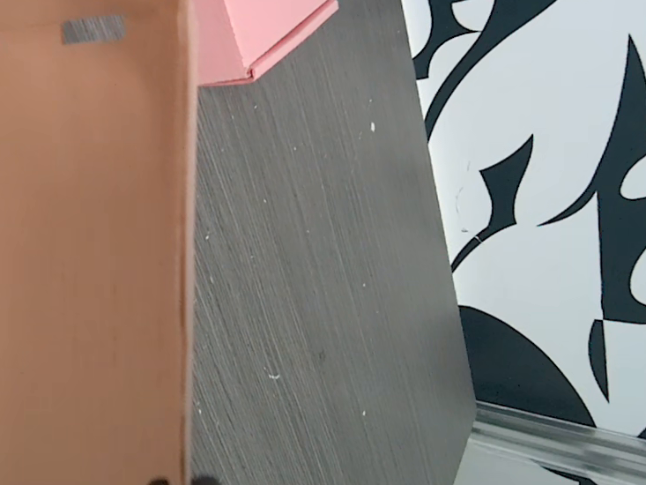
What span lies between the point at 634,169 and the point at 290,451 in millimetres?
399

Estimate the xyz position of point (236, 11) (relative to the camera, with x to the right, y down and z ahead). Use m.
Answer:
(-0.040, -0.099, 0.261)

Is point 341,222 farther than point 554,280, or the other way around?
point 554,280

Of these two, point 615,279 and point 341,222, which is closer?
point 341,222

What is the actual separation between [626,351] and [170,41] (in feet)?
2.323

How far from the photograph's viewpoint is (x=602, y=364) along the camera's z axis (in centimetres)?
72.6

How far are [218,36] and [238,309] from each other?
0.146 m

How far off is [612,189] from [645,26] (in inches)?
5.61

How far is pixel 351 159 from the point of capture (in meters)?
0.460

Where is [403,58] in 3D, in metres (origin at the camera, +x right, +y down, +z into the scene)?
(0.066, -0.155, 0.544)

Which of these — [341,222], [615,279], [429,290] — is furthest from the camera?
[615,279]

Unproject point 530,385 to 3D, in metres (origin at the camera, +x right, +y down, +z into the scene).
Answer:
(0.223, 0.148, 0.778)

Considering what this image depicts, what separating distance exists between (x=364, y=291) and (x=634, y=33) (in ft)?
0.973

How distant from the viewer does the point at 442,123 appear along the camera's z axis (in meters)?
0.634

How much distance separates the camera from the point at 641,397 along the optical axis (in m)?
0.729

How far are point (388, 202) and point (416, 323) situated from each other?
0.123 meters

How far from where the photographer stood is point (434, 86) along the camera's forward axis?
2.025ft

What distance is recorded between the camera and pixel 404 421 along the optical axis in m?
0.570

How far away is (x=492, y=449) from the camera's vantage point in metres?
0.805

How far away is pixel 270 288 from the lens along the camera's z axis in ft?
1.213

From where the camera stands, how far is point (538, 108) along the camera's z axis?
1.953 feet

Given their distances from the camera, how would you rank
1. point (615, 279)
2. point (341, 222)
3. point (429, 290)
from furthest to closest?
1. point (615, 279)
2. point (429, 290)
3. point (341, 222)

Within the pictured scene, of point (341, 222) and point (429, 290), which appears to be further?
point (429, 290)
